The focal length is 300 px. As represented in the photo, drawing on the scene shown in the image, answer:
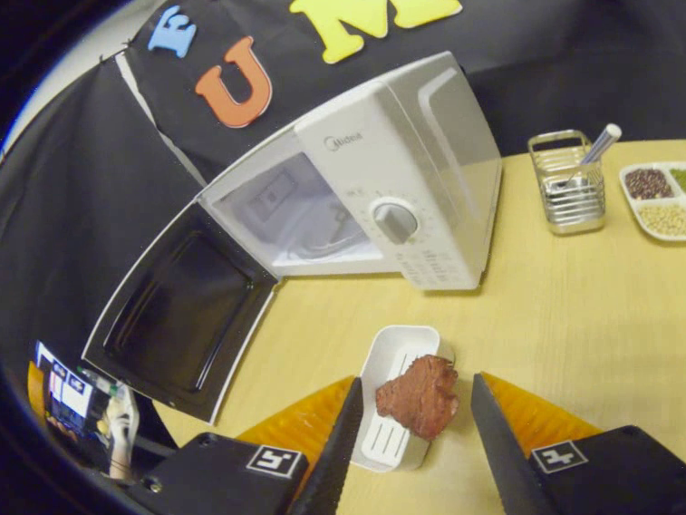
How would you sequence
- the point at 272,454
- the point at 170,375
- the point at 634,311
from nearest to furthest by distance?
the point at 272,454, the point at 634,311, the point at 170,375

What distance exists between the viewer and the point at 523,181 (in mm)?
377

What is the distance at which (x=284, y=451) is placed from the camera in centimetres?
6.9

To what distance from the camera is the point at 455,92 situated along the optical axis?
273mm

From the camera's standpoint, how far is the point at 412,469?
175mm

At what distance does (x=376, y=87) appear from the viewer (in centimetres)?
17.1

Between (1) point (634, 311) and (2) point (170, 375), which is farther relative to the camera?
(2) point (170, 375)

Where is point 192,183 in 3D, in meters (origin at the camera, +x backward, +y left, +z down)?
(-0.934, 0.565, -0.300)

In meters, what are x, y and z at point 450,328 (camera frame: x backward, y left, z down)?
(-0.276, -0.109, 0.084)

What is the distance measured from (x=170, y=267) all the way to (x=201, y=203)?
13.4 centimetres

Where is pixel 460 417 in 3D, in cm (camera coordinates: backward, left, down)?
(-19.9, -9.3, 15.7)

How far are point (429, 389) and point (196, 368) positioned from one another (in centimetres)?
40.1

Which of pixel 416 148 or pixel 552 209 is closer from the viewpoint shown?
pixel 416 148

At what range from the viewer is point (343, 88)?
59.5 cm

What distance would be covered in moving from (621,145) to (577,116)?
0.12m

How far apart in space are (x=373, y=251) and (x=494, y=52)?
1.614 ft

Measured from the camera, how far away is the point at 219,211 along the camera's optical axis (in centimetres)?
47.9

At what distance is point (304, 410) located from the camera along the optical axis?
10.7cm

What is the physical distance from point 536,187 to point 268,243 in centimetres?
48.3

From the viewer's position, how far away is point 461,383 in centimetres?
22.4

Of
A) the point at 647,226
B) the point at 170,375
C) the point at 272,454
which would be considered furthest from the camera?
the point at 170,375

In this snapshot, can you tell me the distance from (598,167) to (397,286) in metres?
0.30

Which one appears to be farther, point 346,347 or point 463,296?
point 346,347
